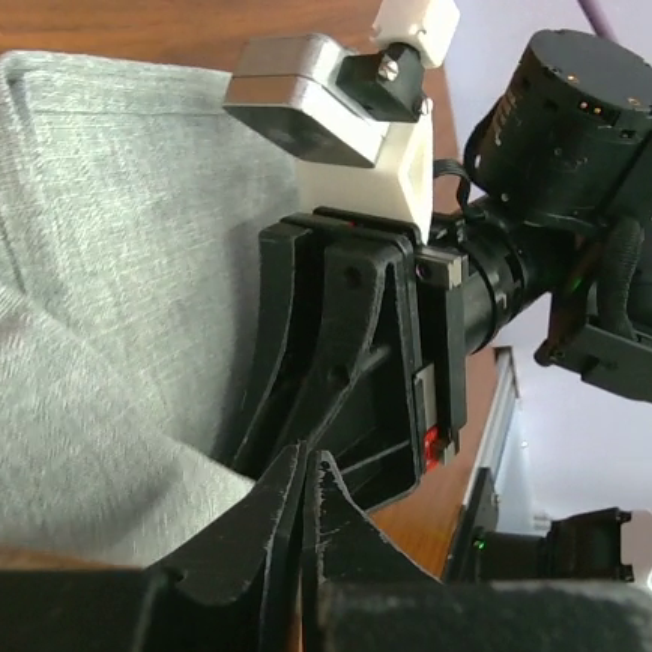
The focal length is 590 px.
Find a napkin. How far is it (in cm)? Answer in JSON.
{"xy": [30, 346], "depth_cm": 13.7}
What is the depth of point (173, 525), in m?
0.165
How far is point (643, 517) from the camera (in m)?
0.444
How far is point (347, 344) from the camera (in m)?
0.190
